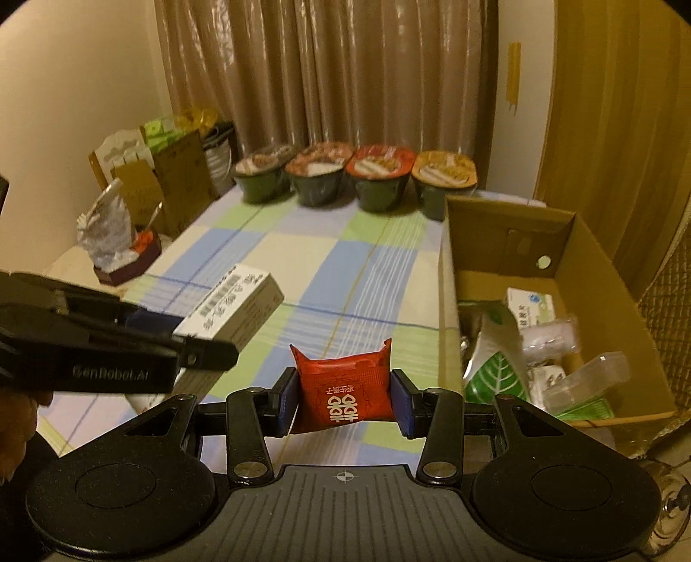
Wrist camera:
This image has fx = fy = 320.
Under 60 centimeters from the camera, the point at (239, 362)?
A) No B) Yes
B
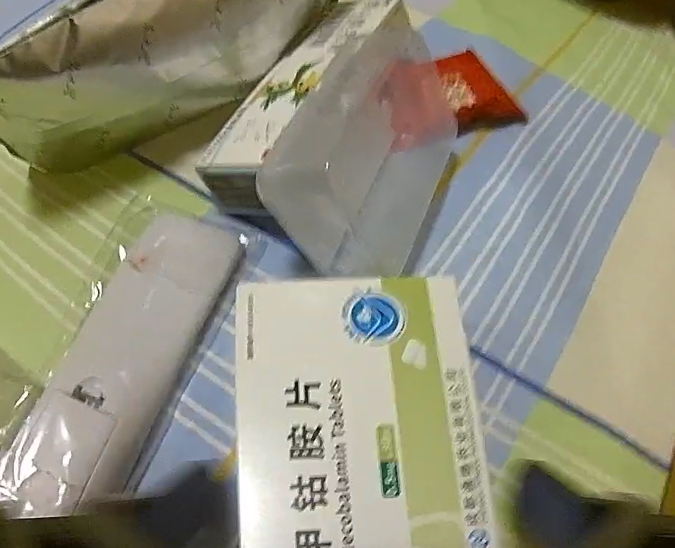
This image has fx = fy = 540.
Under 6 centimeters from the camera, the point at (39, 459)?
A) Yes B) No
B
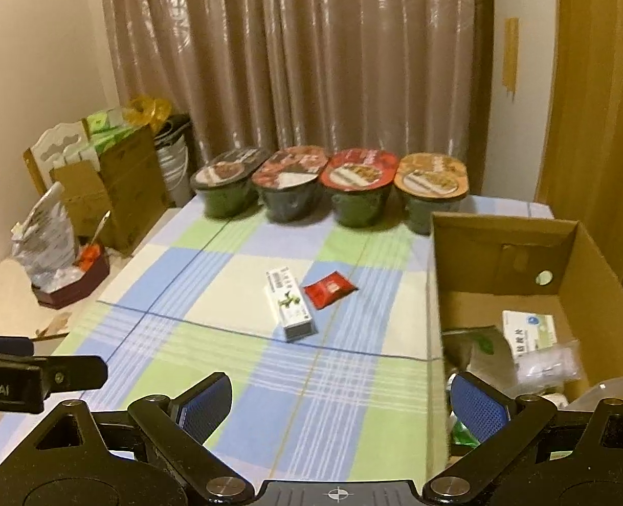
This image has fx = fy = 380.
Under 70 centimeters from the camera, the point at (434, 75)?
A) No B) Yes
A
